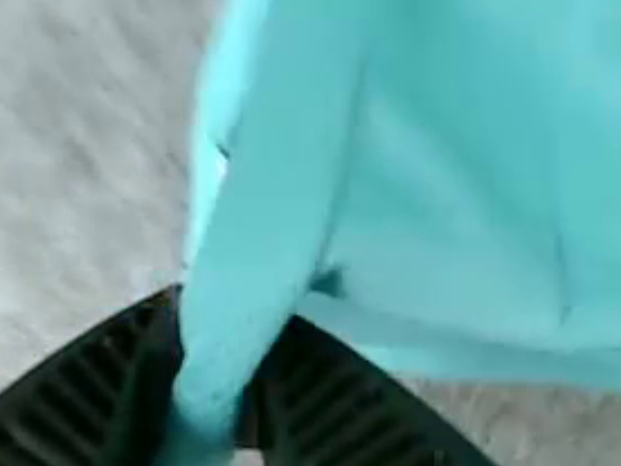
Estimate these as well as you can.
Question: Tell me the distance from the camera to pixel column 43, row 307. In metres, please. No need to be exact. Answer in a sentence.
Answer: The camera is 0.23 m from pixel column 43, row 307.

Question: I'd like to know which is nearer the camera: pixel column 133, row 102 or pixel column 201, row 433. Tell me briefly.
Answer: Going with pixel column 201, row 433.

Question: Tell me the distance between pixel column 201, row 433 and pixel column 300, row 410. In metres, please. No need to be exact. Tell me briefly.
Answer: About 0.02 m.

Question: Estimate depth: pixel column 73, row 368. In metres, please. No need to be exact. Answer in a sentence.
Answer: It's roughly 0.11 m from the lens.

